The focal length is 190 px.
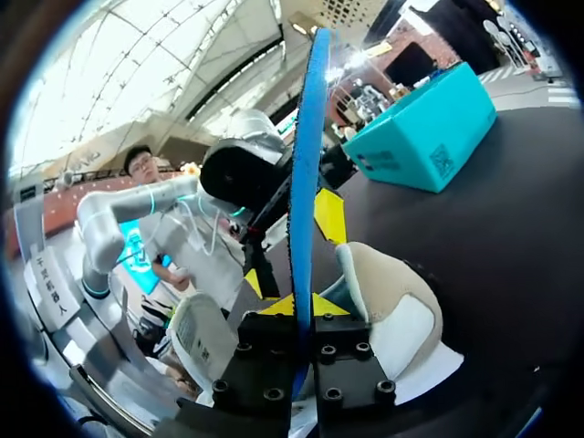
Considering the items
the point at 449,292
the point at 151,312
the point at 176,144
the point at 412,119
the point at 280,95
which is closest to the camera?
the point at 449,292

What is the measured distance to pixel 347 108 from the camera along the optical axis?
5.20 metres

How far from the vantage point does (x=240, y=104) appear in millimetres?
5415

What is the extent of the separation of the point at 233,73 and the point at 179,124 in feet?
7.38

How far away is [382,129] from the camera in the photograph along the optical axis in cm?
27.0

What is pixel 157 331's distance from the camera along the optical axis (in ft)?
4.62

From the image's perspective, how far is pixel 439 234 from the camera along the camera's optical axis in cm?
19.8

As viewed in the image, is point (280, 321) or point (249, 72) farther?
point (249, 72)

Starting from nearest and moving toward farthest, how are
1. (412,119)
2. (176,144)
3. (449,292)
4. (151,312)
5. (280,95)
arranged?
(449,292) → (412,119) → (151,312) → (176,144) → (280,95)

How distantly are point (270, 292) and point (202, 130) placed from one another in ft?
22.80

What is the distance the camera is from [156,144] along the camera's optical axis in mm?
3985

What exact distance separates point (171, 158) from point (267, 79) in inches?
163.33

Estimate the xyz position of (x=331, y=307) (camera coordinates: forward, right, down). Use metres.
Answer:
(0.096, 0.014, 0.045)

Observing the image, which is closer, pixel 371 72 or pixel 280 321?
pixel 280 321

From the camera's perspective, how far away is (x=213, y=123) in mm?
5428

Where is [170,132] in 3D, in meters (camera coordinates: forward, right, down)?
(4.198, -4.007, -2.733)

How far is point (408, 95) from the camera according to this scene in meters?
0.45

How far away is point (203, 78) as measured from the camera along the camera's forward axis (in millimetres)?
3611

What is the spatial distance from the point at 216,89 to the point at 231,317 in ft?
20.79

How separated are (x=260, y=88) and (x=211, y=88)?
177.8cm

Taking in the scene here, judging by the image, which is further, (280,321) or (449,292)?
(449,292)

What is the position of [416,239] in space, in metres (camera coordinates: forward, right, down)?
(0.229, 0.151, 0.020)

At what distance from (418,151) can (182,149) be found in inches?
269.26
